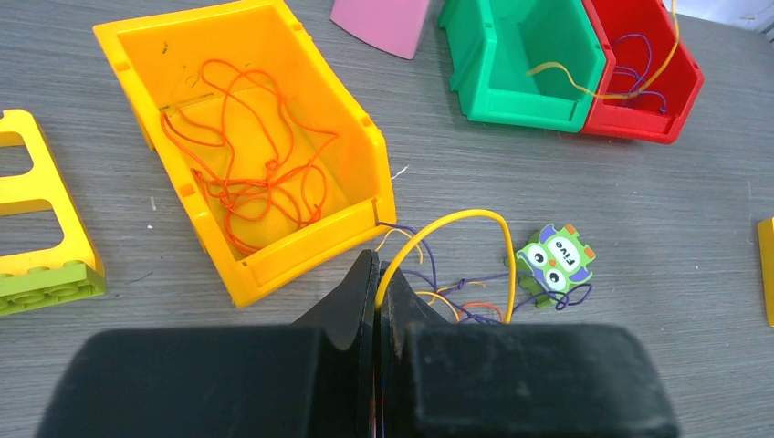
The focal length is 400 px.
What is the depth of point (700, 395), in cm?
32.2
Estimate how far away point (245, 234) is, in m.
0.276
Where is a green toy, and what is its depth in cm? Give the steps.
Location: (555, 257)
Edges: (531, 237), (572, 287)
Apparent span = √((572 - 531)² + (287 - 237)²) = 65 px
Real span ≈ 5.0 cm
Distance = focal length · real span / apparent span = 400 · 5.0 / 65 = 30.8 cm
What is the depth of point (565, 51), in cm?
39.3
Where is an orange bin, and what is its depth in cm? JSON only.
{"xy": [229, 52], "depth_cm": 28.4}
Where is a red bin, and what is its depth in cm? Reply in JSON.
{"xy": [630, 22], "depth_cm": 44.1}
